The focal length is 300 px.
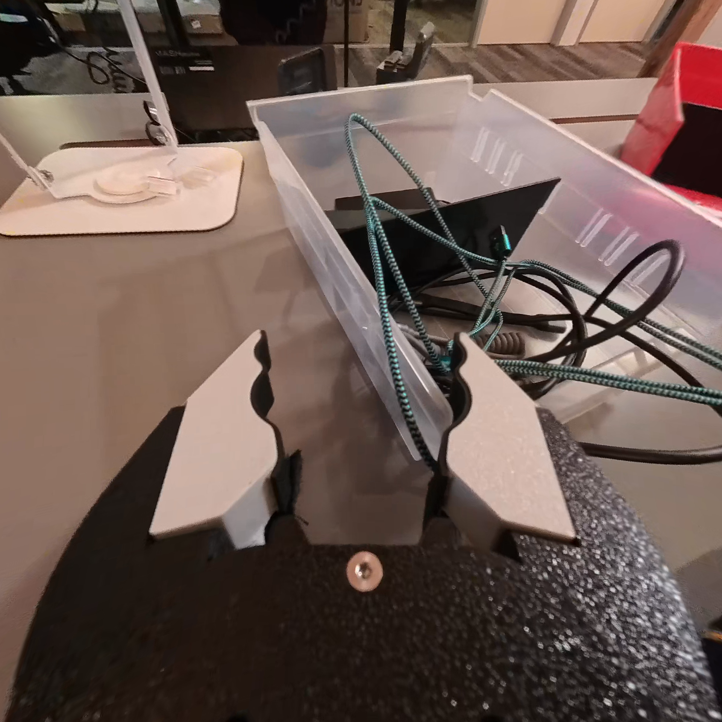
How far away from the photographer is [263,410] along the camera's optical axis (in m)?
0.103

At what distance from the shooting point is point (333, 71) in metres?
0.459

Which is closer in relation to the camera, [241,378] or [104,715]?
[104,715]

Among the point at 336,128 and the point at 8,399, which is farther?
the point at 336,128

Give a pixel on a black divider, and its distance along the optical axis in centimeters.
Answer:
(481, 220), 23.3 centimeters

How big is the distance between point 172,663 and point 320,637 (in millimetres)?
20

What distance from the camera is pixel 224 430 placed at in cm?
8.0

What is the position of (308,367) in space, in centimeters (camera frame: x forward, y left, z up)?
(22.9, 4.0, -0.5)

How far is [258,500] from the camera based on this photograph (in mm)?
67

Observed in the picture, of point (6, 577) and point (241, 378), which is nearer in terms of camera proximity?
point (241, 378)

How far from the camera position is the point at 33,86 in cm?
200.8

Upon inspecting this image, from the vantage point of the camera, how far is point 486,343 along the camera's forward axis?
8.83 inches

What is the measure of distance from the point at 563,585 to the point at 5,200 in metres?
0.529

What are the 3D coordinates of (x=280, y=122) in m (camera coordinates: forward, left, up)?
(0.247, 0.066, 0.195)

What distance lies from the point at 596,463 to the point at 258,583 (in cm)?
23.2

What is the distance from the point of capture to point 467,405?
0.091 meters

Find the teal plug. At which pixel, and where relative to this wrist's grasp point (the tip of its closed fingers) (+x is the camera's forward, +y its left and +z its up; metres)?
[502, 247], offset (0.086, -0.111, 0.074)

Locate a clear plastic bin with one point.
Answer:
(390,97)

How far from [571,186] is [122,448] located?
1.214 ft

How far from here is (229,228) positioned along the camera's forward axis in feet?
1.023
